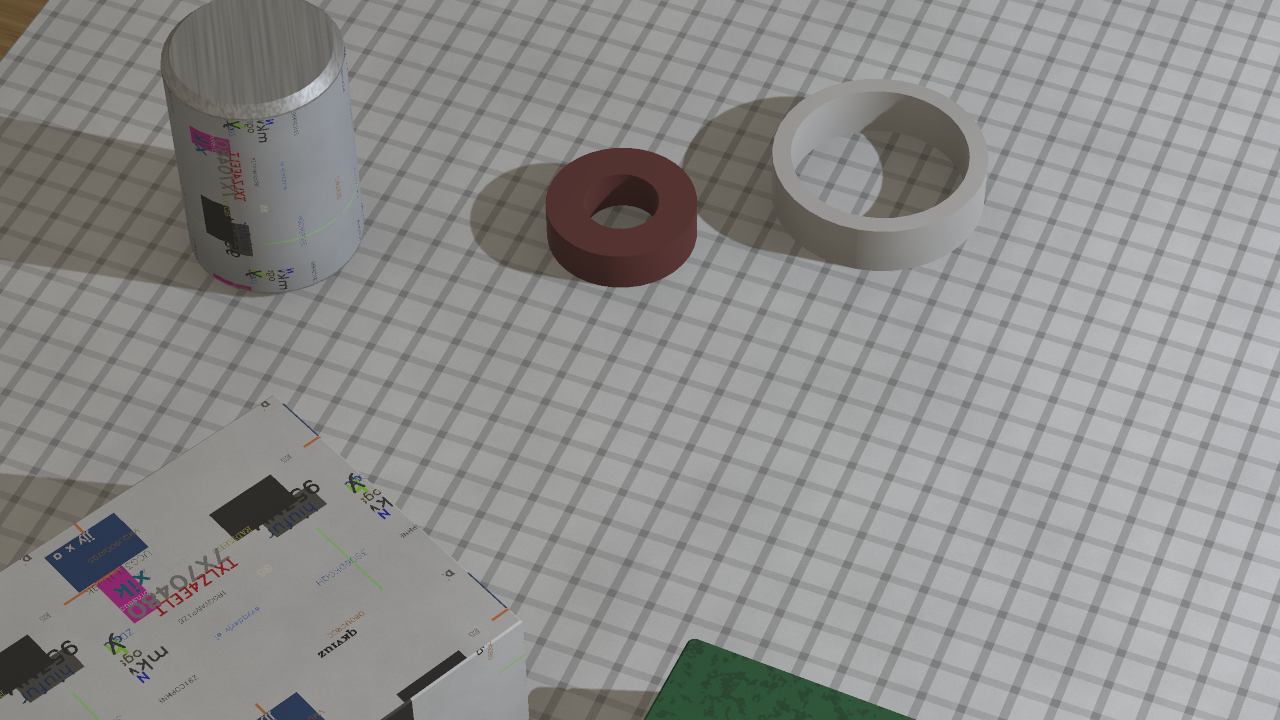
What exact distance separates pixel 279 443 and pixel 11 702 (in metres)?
0.146

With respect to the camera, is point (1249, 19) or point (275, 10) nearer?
point (275, 10)

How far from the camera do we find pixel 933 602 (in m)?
1.254

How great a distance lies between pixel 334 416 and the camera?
1.320m

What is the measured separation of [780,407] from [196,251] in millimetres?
256

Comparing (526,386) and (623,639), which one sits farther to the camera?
(526,386)

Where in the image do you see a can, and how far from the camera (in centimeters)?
(264, 142), 129.3 centimeters

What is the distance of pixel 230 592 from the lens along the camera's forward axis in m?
1.179

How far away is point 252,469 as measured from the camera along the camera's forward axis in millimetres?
1217

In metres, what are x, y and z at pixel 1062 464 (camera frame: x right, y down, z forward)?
(0.169, 0.042, 1.299)

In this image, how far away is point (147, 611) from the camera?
3.852 ft

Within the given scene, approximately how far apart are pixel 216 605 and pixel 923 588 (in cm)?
27.6

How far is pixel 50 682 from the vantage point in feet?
3.785

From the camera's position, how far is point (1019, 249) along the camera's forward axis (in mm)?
1377

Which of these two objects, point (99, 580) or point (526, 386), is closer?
point (99, 580)

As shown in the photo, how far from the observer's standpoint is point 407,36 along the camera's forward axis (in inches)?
57.80

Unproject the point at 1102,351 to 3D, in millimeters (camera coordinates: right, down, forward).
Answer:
(190, -4, 1338)

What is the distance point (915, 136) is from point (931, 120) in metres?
0.015
